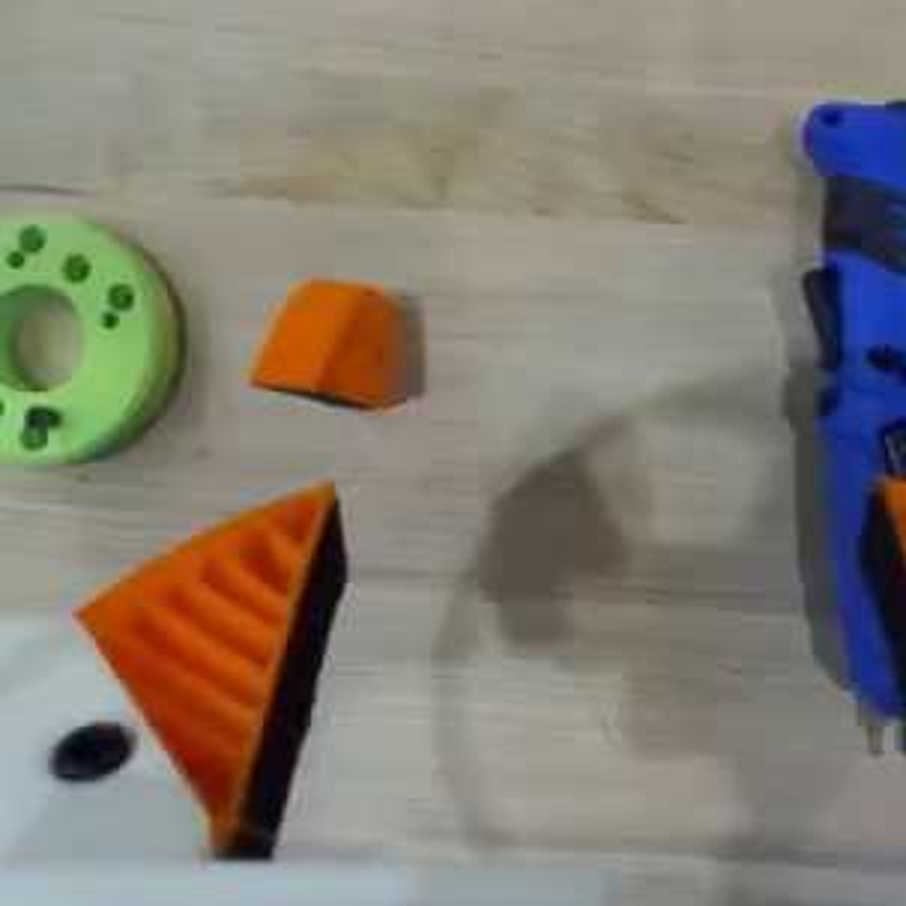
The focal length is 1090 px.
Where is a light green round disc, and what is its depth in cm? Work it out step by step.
Location: (31, 261)
Edges: (47, 216), (47, 464)
Apparent size = 464 - 216 = 248 px
Physical size ~ 8.7 cm
Depth = focal length * physical size / apparent size = 1090 * 8.7 / 248 = 38.2 cm
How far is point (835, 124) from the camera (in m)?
0.367
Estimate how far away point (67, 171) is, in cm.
40.6
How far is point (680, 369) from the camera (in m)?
0.395
